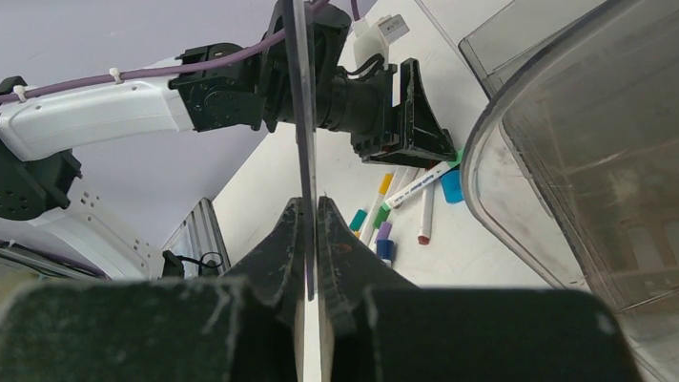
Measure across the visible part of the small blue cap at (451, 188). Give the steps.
Actual span ≈ 3.7 cm
Edge pixels: (449, 171), (453, 203)
Apparent span = √((453 - 449)² + (203 - 171)²) = 32 px
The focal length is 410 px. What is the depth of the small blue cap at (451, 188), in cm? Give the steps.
Distance = focal length · actual span / apparent span = 410 · 3.7 / 32 = 47.4 cm
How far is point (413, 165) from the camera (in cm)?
50.3
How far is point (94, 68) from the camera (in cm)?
73.5
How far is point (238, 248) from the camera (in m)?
0.732
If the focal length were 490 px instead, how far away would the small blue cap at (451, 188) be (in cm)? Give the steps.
Distance = focal length · actual span / apparent span = 490 · 3.7 / 32 = 56.7 cm
